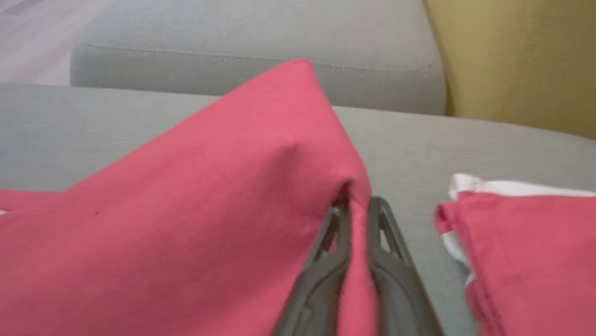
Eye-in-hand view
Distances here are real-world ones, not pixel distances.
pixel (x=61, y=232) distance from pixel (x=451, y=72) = 22 inches
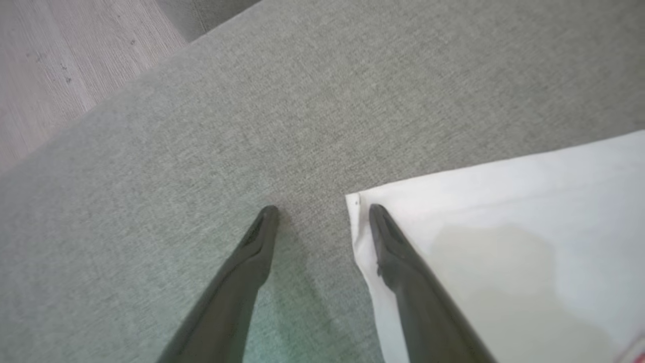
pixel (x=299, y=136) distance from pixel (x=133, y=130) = 3 inches
